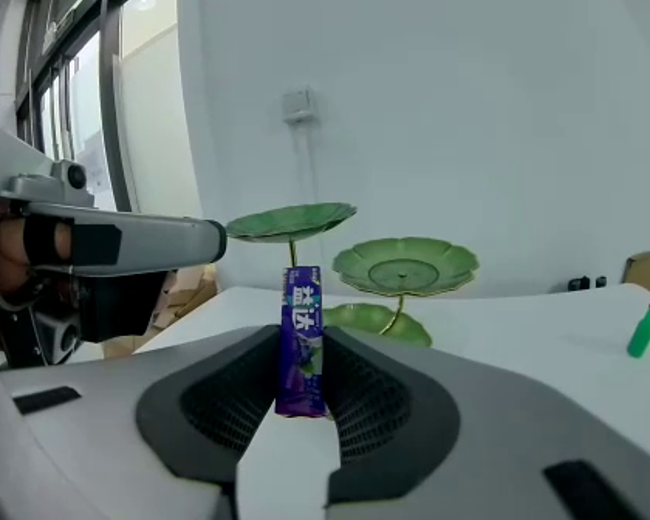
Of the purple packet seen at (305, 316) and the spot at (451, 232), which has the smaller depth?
The purple packet seen at (305, 316).

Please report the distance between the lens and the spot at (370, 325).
44.9 centimeters.

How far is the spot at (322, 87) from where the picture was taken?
50.0 centimeters.

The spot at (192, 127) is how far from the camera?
58.0 centimeters.

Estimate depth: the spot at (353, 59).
45.4 centimeters.

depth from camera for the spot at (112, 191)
108.8 centimeters.

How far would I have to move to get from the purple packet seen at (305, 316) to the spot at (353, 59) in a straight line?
63.2 centimeters.

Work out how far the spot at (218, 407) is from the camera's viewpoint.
6.9 centimeters.

